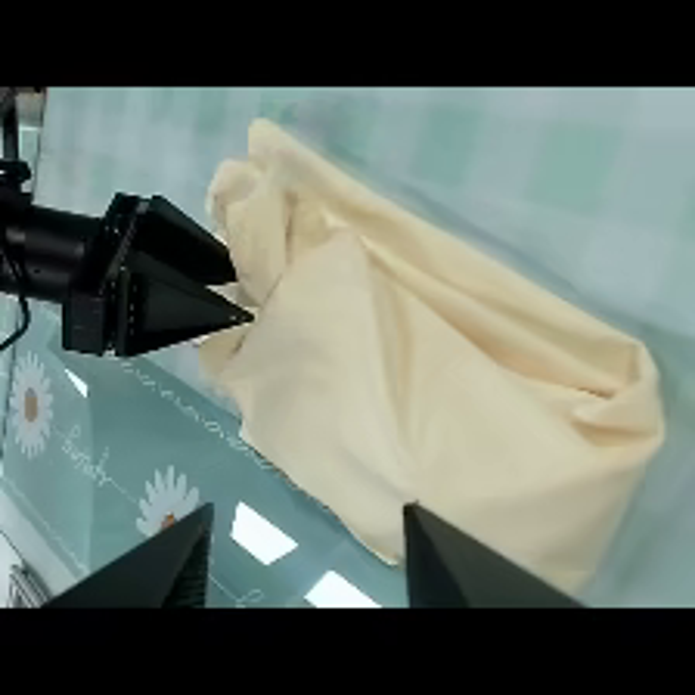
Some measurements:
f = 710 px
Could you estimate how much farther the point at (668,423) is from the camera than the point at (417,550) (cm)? Around 13.6 cm, I think.
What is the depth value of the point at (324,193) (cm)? Close to 45.6 cm.
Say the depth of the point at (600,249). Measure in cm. Approximately 33.2 cm.
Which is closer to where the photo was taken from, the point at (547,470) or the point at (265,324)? The point at (547,470) is nearer.
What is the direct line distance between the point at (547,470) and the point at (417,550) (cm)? Close to 18.0 cm.
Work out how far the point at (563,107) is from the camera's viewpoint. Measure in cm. Maybe 34.3 cm.
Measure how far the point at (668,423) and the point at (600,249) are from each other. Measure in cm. About 8.5 cm apart.
